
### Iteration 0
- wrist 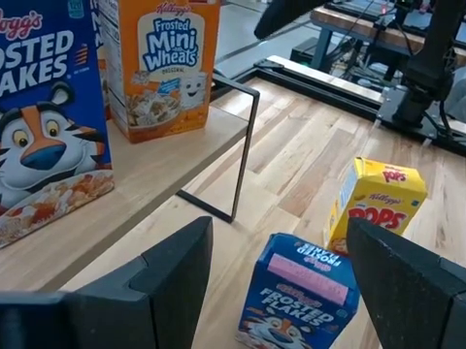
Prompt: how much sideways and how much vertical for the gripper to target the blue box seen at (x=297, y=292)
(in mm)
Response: right by 18 millimeters / down by 92 millimeters


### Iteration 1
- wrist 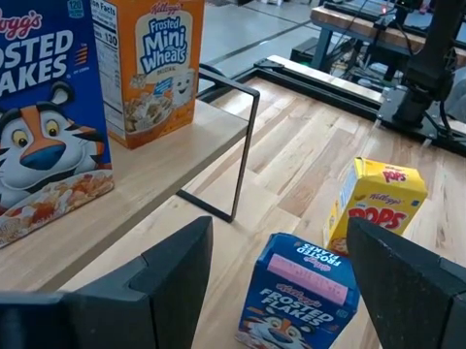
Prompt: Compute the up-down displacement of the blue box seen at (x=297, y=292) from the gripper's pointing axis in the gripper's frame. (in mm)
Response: down by 92 millimeters

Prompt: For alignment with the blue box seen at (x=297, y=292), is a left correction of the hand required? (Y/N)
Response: N

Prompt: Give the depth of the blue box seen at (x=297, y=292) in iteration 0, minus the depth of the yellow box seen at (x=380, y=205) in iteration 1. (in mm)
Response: -116 millimeters

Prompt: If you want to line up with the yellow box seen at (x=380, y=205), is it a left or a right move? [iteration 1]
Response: right

